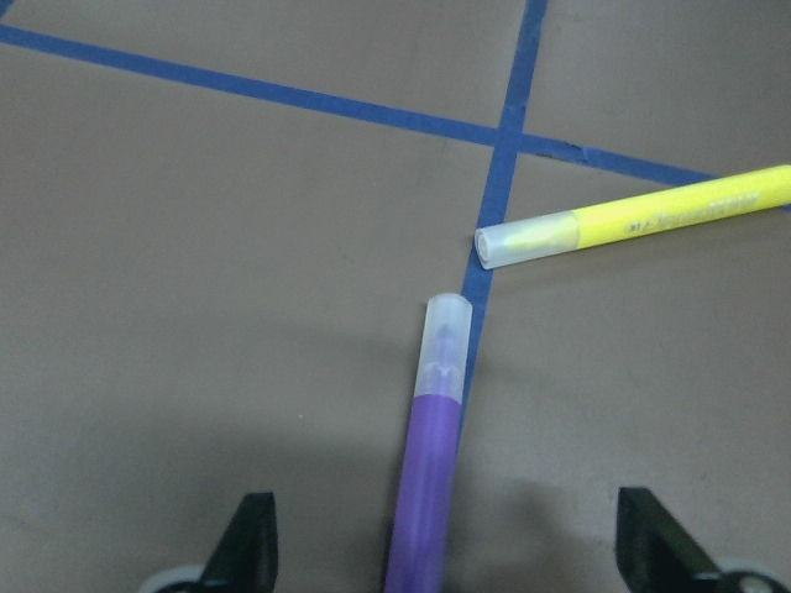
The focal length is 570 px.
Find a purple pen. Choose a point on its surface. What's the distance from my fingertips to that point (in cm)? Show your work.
Where the fingertips would meet: at (443, 504), depth ≈ 16.0 cm
Purple pen: at (415, 562), depth ≈ 16.1 cm
Forward = object depth - fingertip depth = 16.1 - 16.0 = 0.1 cm
Right of the fingertips ≈ -0.8 cm
Down from the fingertips ≈ 1.7 cm
Straight-line distance = √(forward² + right² + down²) = √(0.1² + (-0.8)² + 1.7²) = 1.9 cm
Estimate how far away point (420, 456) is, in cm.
17.4
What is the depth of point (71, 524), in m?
0.170
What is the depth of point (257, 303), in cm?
20.3
